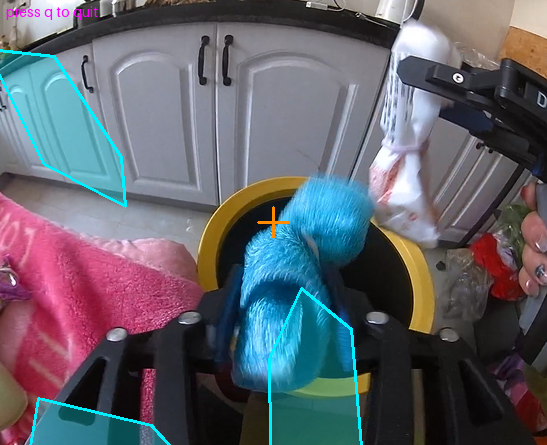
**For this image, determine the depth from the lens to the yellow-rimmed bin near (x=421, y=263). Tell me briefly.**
Depth: 27.0 cm.

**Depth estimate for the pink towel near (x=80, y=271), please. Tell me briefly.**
15.4 cm, roughly.

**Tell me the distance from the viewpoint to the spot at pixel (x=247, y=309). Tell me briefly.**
9.2 cm, roughly.

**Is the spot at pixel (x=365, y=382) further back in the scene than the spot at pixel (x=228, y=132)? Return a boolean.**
false

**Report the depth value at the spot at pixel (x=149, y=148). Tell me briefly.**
Around 68.6 cm.

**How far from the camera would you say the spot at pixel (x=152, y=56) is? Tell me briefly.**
The depth is 46.0 cm.

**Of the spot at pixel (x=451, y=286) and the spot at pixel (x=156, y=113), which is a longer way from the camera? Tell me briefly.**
The farther one is the spot at pixel (x=451, y=286).

